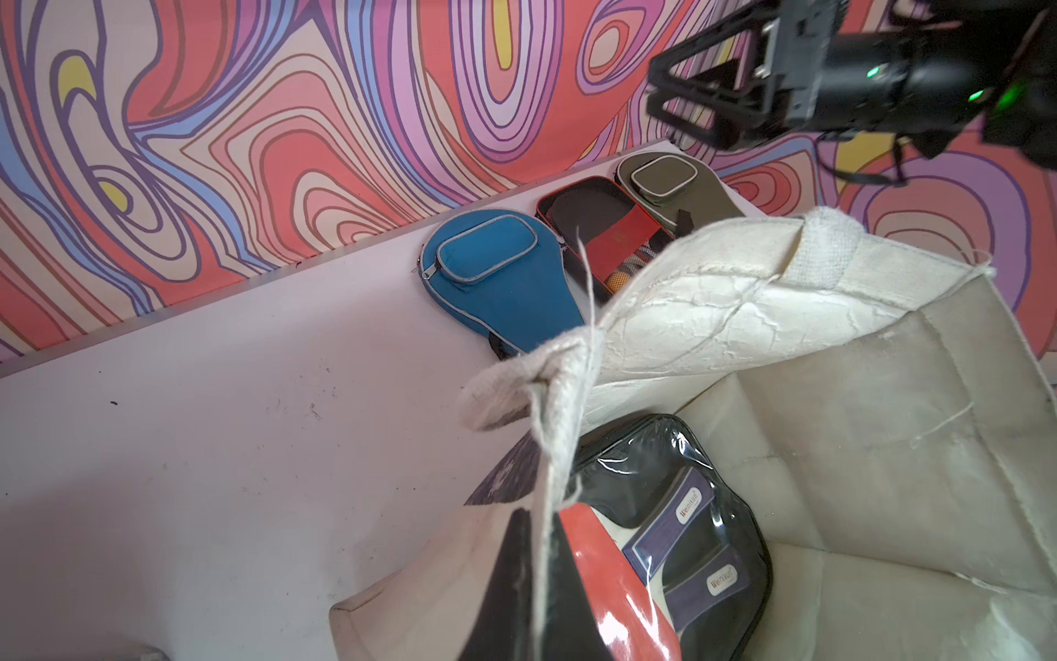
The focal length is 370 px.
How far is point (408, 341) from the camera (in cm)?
47.5
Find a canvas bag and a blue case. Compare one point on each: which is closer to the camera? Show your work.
Canvas bag: at (834, 354), depth ≈ 23.8 cm
Blue case: at (490, 263), depth ≈ 51.2 cm
Comparison: 23.8 < 51.2
Answer: canvas bag
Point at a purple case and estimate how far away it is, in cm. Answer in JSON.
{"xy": [688, 499], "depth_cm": 30.4}
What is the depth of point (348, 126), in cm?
46.8
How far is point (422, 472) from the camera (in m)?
0.390
